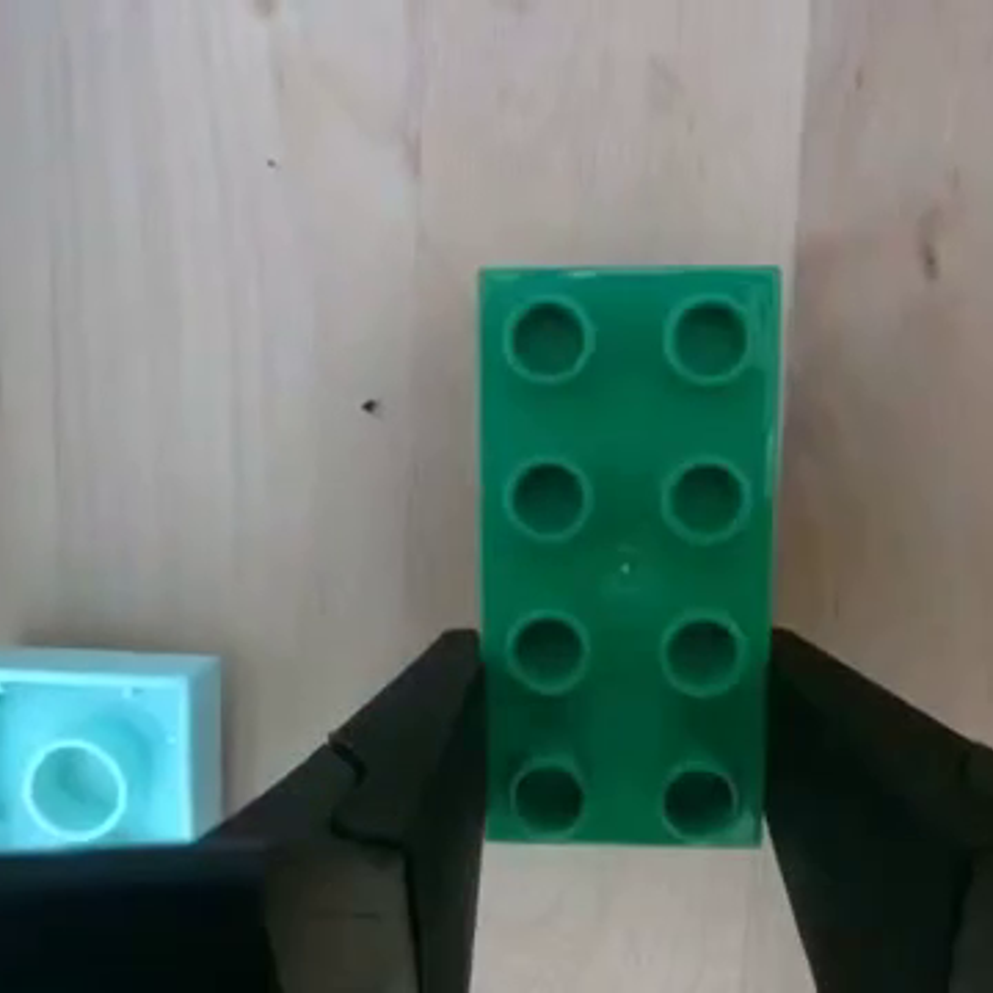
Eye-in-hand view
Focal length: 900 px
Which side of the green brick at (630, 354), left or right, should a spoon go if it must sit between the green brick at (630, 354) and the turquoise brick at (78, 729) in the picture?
Left
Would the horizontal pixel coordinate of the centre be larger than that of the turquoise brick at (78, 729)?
Yes
